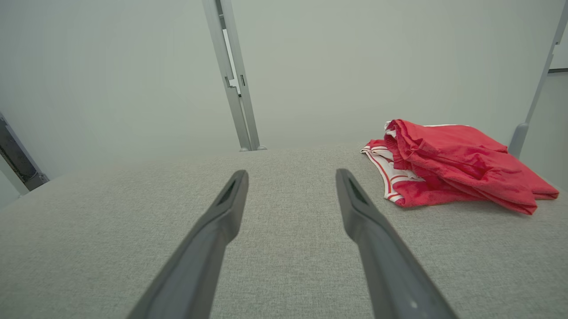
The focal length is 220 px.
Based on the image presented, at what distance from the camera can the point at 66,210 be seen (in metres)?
0.381

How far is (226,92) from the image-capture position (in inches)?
29.59

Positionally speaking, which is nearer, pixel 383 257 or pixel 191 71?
pixel 383 257

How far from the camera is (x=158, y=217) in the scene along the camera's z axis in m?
0.323

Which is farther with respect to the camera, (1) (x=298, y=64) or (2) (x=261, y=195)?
(1) (x=298, y=64)

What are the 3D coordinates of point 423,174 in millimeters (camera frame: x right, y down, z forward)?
(177, 19, 278)

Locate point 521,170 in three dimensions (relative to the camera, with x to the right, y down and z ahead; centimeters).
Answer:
(30.1, 1.3, 26.6)

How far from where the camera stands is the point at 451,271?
0.203 metres

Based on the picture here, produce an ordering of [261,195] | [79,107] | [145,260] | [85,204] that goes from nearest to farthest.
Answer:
[145,260] < [261,195] < [85,204] < [79,107]

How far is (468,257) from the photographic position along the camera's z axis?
212 mm

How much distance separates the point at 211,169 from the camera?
1.437 feet

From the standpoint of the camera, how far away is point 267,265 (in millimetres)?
234

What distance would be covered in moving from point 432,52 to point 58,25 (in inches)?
47.49

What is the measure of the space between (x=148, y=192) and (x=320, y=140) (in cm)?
57.5

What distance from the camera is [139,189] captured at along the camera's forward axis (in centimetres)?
40.5

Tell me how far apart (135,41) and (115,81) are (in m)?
0.172

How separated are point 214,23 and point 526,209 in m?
0.794

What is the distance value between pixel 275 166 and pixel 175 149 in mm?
625

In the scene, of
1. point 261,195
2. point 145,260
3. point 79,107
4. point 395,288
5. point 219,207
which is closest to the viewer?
point 395,288

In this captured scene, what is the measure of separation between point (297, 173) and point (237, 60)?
0.500 meters

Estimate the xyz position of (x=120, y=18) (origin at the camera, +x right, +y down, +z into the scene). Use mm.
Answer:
(-513, -446, 662)

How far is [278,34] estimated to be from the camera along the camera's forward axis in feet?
2.148
